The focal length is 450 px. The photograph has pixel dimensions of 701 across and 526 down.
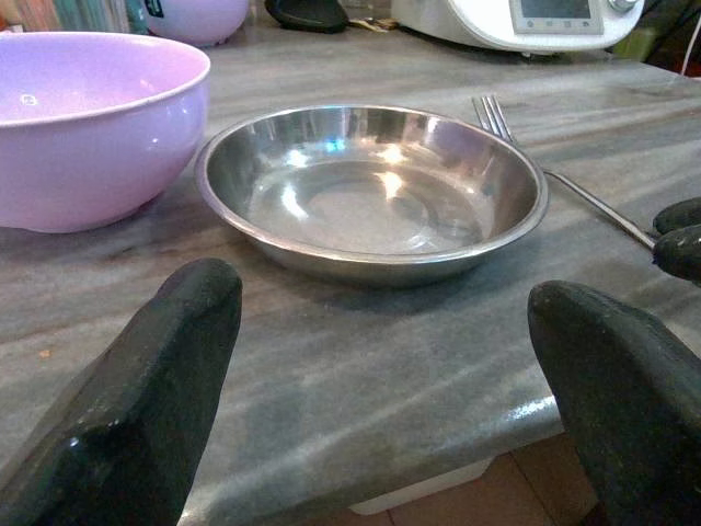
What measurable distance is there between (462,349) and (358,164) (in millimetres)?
132

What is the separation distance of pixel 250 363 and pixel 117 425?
9.0cm

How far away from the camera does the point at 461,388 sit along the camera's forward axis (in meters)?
0.14

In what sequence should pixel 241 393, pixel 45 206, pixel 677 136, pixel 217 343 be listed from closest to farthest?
pixel 217 343 → pixel 241 393 → pixel 45 206 → pixel 677 136

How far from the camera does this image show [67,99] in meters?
0.23

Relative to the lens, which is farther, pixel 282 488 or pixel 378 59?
pixel 378 59

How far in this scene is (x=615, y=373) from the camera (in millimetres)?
71

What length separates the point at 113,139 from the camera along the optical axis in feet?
0.51

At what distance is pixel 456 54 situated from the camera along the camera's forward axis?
1.645 feet

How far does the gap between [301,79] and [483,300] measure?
314 millimetres

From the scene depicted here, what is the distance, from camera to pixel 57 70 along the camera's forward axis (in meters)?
0.23

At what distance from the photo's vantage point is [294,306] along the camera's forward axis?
16.5 cm

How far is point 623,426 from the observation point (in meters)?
0.07

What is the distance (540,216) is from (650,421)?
0.396 ft

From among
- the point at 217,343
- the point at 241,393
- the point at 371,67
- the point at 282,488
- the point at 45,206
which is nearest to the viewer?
the point at 217,343

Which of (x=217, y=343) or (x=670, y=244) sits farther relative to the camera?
(x=670, y=244)

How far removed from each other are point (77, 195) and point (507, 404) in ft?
0.55

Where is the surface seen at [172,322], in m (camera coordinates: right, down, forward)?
(-0.028, 0.009, 0.069)

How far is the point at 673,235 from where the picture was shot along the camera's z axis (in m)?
0.17

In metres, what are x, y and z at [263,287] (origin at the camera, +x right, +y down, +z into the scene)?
(-0.035, 0.009, 0.173)

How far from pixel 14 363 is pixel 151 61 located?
0.537 ft

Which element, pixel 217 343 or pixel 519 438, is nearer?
pixel 217 343

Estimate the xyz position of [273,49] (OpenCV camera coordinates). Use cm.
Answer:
(-9.1, -23.9, 49.4)
